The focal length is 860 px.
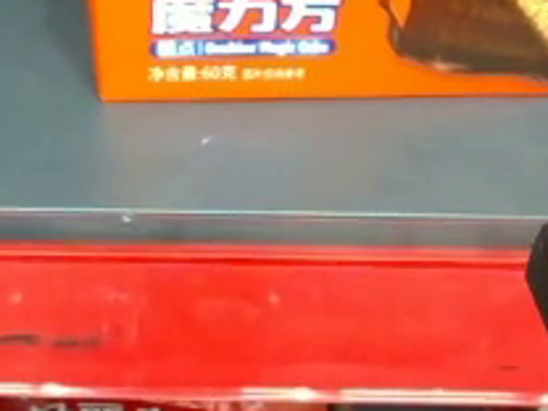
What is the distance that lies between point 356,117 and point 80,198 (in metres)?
0.083

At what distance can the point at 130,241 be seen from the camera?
219mm

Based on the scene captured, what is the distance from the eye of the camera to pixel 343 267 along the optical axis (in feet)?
0.704

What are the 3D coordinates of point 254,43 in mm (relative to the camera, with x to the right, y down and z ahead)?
(-6, -44, 240)

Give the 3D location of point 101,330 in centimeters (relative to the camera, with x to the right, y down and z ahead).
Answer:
(-4.3, 3.1, 21.0)

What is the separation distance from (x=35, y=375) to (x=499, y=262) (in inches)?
4.65

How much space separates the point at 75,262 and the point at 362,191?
0.250ft

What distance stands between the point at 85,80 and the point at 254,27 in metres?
0.055

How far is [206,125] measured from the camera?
0.802 feet

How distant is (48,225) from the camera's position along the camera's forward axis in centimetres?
21.4

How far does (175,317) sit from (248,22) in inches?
3.23

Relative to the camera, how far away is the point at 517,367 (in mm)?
222

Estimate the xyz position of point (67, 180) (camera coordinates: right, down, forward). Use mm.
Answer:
(-55, -7, 223)

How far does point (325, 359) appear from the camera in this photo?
217mm

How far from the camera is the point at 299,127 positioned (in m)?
0.247

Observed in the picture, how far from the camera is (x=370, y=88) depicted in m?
0.256

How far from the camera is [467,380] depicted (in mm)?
221
